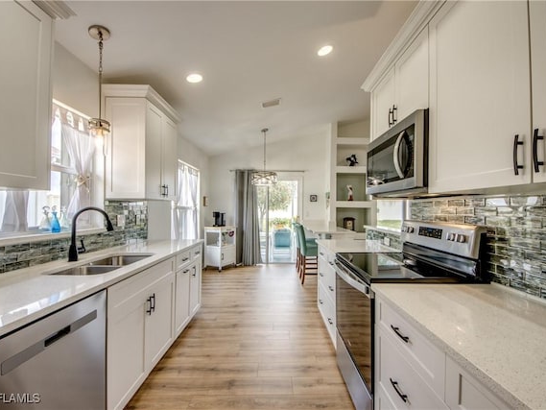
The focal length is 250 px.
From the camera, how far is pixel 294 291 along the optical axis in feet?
12.2

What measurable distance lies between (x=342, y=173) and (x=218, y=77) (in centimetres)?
310

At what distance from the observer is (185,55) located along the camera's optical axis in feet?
6.64

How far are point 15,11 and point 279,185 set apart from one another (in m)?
4.55

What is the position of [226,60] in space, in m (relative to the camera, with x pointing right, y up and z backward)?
(-0.40, 1.26, -2.17)

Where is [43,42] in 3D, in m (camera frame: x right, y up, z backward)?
(-1.15, 0.82, -1.29)

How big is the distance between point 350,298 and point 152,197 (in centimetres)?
203

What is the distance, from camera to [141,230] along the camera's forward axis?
288 cm

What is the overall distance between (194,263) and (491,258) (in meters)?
2.47

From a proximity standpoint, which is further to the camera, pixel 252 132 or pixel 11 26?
pixel 252 132

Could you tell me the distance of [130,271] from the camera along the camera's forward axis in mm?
1513

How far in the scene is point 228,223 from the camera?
218 inches

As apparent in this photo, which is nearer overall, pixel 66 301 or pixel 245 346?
pixel 66 301

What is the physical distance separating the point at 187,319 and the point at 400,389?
209 cm

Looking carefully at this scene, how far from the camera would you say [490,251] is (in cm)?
121

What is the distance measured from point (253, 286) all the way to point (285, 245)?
178 centimetres

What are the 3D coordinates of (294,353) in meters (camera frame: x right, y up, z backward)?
(0.19, -1.30, -2.15)

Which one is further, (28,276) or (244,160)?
(244,160)

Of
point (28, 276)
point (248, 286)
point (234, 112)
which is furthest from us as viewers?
point (248, 286)

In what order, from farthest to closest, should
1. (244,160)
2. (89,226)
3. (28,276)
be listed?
1. (244,160)
2. (89,226)
3. (28,276)

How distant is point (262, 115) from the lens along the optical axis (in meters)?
3.67

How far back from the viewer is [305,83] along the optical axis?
113 inches

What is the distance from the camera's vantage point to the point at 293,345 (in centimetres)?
228
